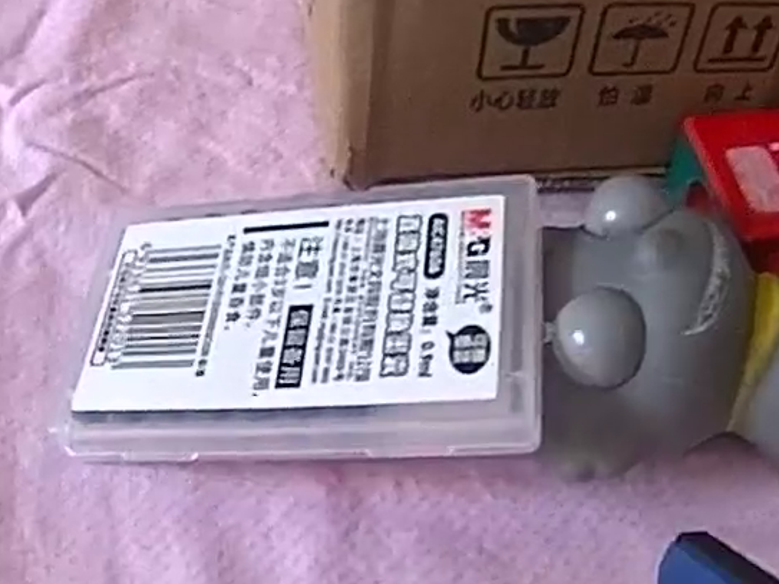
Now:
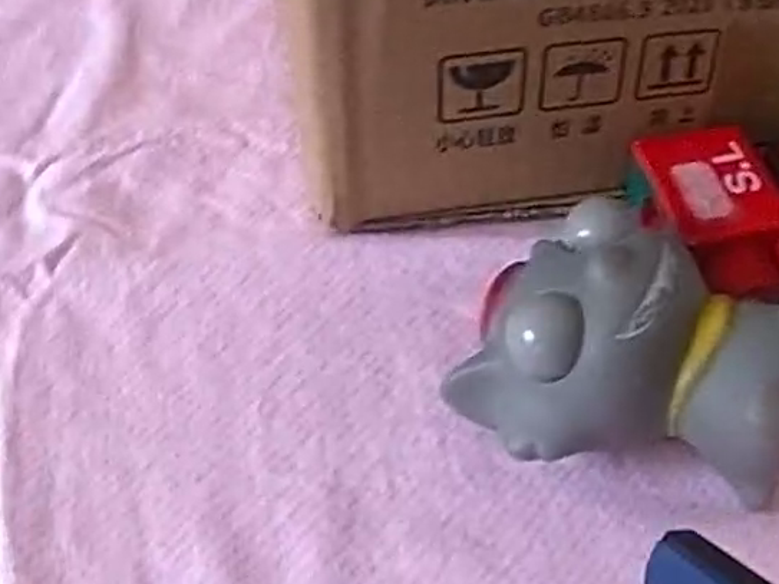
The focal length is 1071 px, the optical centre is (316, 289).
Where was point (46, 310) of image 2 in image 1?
[17, 257]
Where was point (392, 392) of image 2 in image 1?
hidden
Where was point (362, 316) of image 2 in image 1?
hidden
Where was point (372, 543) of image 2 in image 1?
[376, 552]
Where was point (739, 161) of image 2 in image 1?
out of view
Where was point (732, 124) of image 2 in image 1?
out of view
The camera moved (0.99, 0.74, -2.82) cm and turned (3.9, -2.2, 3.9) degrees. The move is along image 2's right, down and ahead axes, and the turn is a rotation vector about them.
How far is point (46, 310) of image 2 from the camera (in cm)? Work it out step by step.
Same point in image 1: (17, 257)
Lens distortion: too large to triangulate
Depth by eye ~ 25.4 cm
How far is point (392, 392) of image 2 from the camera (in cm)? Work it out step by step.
Same point in image 1: hidden, so can't triangulate
Depth by eye ~ 23.5 cm
